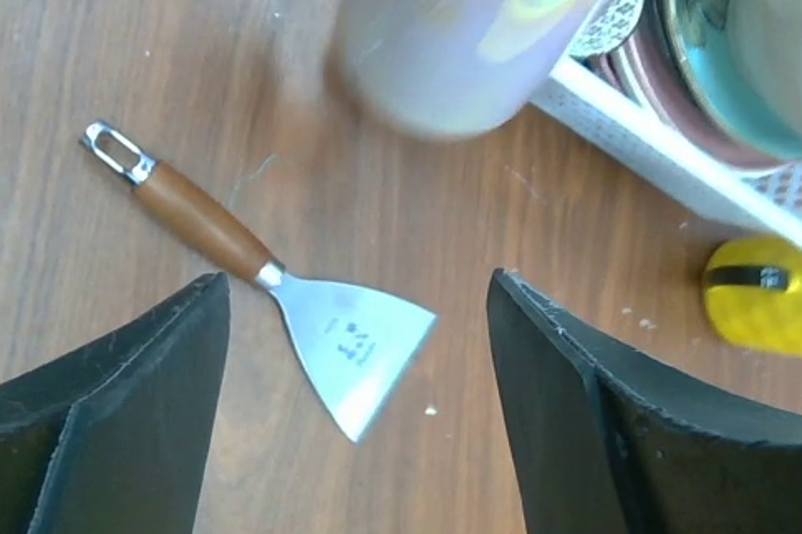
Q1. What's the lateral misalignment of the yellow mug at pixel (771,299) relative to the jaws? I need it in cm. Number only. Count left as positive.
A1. -27.0

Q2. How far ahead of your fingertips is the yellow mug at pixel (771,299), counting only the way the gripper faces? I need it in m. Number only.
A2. 0.145

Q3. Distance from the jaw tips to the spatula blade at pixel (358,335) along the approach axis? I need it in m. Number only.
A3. 0.105

